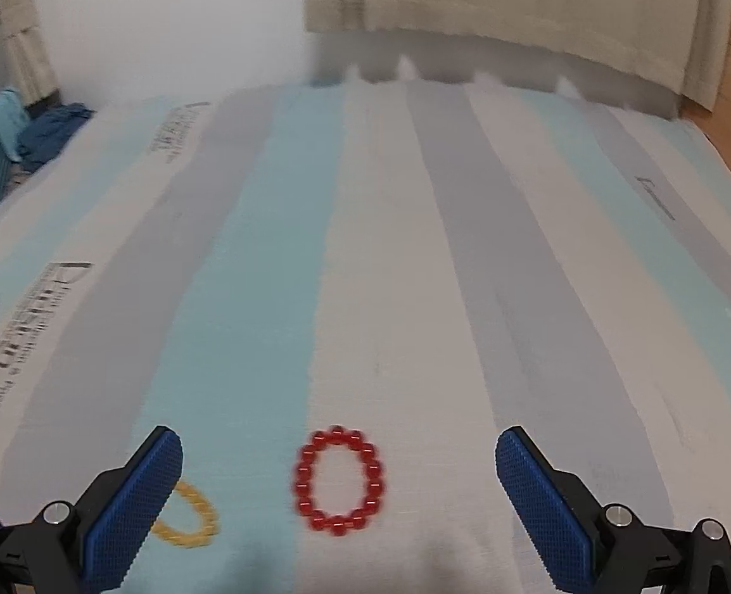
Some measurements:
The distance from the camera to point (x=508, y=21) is 0.74m.
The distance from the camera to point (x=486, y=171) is 0.62m.
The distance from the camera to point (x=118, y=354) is 0.33m.
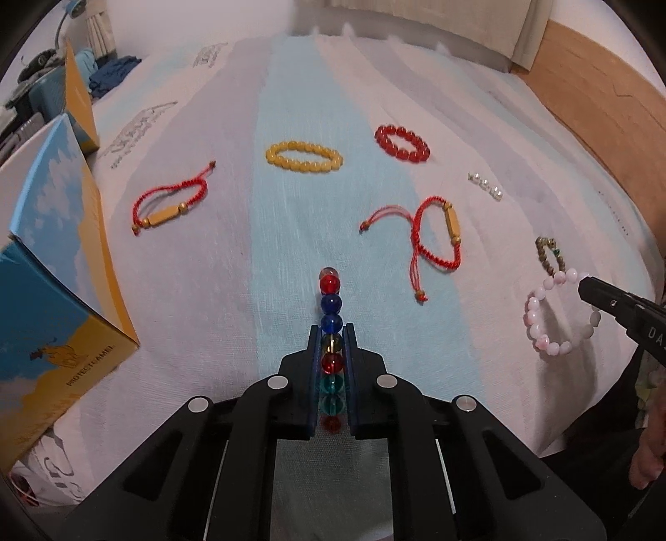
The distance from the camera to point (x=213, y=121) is 0.29m.
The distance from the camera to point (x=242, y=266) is 0.17m.
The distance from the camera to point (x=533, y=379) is 0.14m.
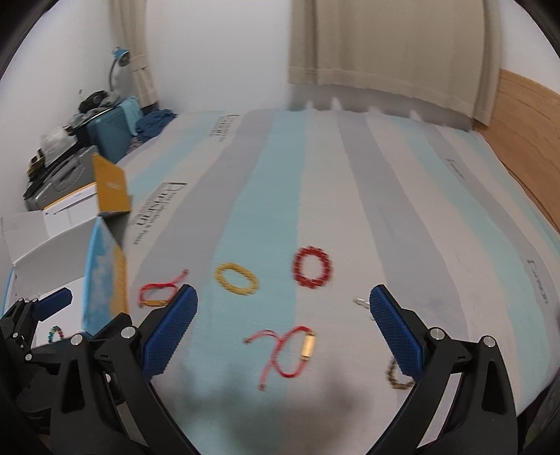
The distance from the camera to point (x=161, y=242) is 0.40m.
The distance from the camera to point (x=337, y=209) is 0.48m.
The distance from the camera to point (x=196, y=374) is 0.22m.
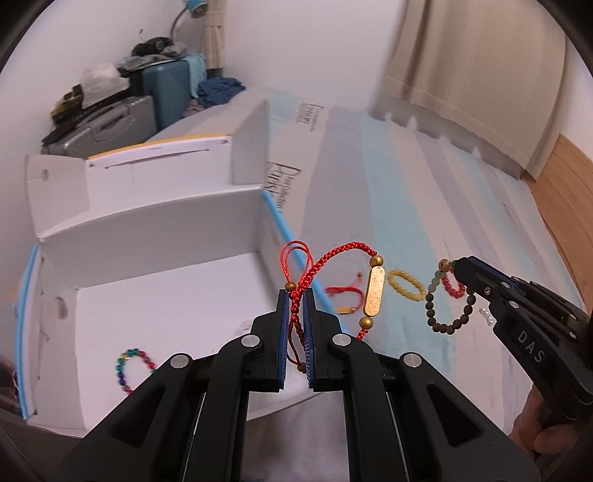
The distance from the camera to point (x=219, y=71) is 0.95m.
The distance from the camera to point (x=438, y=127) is 0.99m.
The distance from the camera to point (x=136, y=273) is 0.28m.
